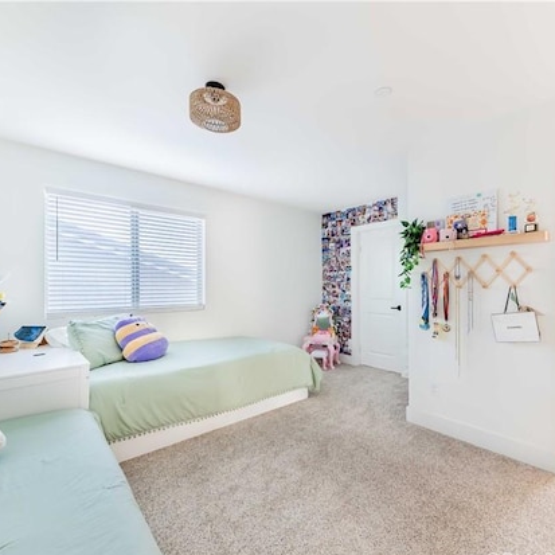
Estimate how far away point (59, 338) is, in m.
2.484
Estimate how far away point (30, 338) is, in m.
2.404
